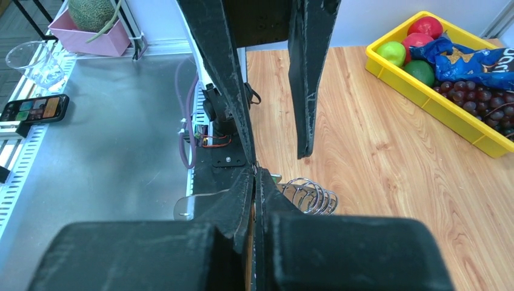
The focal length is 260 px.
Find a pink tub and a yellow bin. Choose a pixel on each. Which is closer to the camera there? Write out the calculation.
Pink tub: pixel (110, 45), depth ≈ 67.7 cm
Yellow bin: pixel (450, 114), depth ≈ 54.6 cm
Depths: 54.6 < 67.7
Answer: yellow bin
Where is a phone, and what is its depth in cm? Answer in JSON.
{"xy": [42, 109], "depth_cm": 60.6}
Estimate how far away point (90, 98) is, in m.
0.638
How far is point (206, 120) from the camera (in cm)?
60.2
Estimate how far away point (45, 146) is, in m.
0.571
